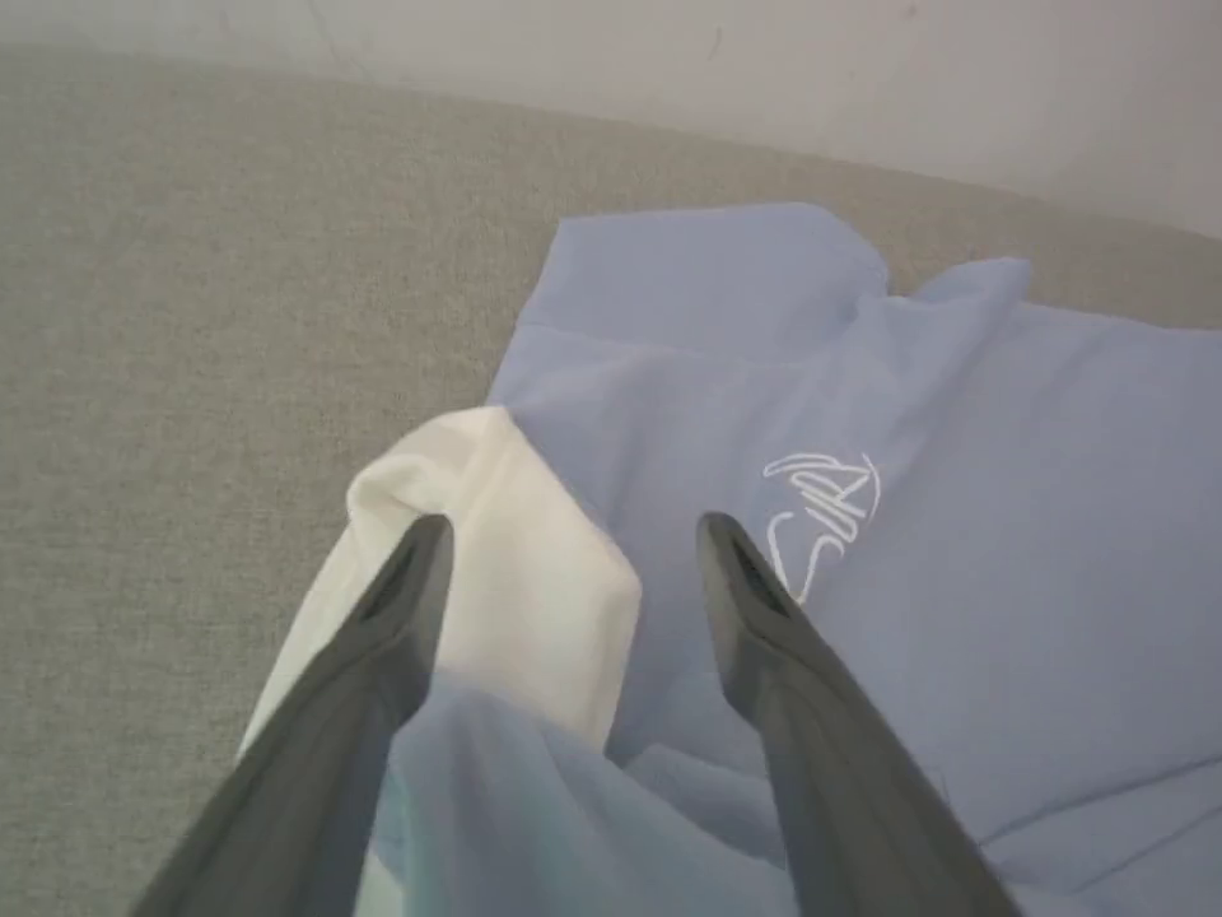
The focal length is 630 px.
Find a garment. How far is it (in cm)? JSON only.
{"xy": [1012, 482], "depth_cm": 25.1}
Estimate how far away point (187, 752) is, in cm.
15.3
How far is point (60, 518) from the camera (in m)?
0.174
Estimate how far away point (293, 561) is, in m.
0.180
